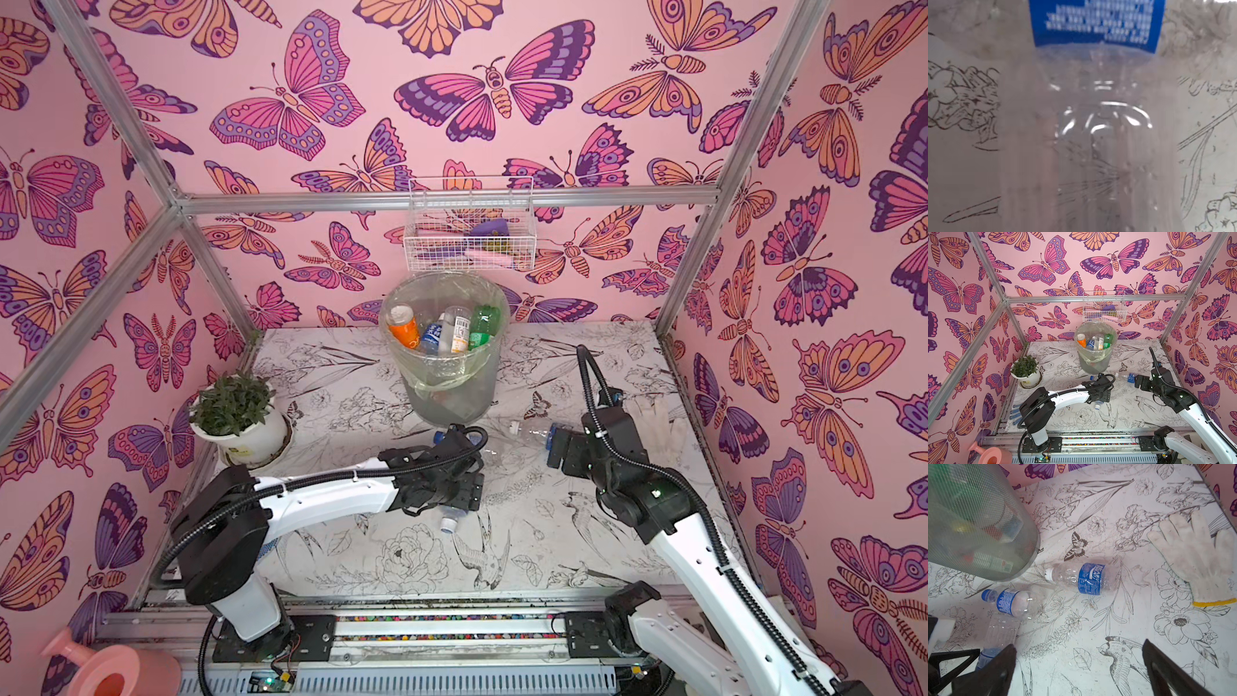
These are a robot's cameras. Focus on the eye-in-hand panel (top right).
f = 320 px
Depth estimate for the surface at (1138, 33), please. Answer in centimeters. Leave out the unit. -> 10.1
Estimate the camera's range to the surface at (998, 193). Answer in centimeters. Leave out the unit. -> 14.9
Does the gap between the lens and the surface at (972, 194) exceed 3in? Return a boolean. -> True
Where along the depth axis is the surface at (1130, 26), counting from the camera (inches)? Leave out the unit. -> 3.9
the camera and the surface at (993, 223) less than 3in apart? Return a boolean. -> False
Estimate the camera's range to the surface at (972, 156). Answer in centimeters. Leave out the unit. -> 15.0
